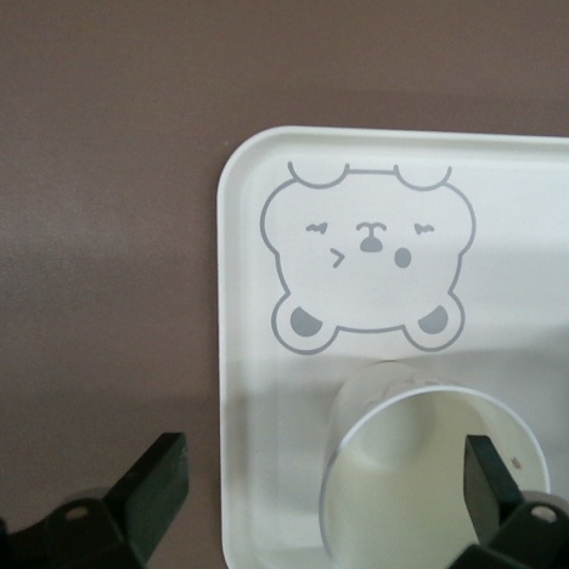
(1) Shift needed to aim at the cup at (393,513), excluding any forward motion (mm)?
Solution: right by 27 mm, down by 43 mm
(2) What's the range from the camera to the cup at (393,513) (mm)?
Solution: about 207 mm
